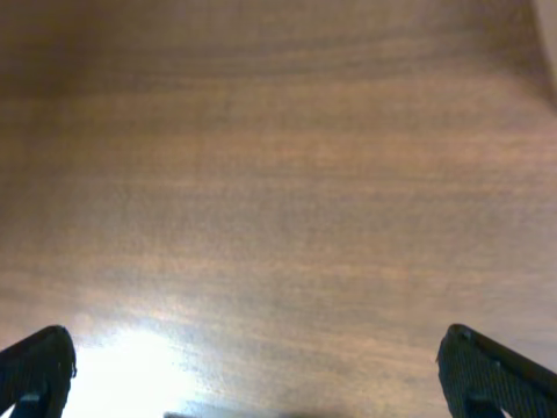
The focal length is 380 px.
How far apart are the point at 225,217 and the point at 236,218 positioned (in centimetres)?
1.0

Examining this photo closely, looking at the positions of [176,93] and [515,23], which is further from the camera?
[176,93]

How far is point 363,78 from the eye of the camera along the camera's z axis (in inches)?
13.12

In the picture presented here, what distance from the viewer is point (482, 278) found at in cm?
29.2

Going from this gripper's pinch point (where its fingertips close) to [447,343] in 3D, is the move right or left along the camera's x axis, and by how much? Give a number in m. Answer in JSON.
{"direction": "right", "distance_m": 0.047}

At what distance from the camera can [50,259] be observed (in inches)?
15.44

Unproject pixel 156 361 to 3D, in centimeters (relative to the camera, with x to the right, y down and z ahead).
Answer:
(-11.5, 14.4, 34.8)

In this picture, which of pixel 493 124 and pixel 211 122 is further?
pixel 211 122

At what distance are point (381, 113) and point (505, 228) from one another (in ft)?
0.435

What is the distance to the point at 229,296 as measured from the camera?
33.8 centimetres

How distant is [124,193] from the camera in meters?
0.379

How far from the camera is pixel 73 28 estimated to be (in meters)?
0.425

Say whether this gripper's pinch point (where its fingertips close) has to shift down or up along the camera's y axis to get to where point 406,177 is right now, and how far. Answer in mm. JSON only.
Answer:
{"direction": "up", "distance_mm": 60}

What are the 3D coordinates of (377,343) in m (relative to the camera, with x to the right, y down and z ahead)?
(0.079, 0.107, 0.304)

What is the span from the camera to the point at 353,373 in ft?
1.002

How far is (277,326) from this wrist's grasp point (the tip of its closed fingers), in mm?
239

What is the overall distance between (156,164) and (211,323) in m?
0.165

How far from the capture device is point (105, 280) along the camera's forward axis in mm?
372

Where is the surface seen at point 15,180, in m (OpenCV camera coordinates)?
(-0.304, -0.033, 0.418)

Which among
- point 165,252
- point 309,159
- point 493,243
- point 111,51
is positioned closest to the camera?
point 493,243

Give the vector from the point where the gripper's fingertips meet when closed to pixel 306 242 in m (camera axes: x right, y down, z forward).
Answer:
(0.029, -0.005, 0.232)

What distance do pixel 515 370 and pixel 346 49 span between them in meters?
0.321

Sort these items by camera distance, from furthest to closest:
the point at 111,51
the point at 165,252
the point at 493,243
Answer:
the point at 111,51, the point at 165,252, the point at 493,243

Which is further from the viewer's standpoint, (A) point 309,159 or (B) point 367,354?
(A) point 309,159

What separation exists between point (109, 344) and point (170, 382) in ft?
0.244

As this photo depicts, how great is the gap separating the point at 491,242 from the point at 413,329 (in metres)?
0.089

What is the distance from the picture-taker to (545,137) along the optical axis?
0.293 meters
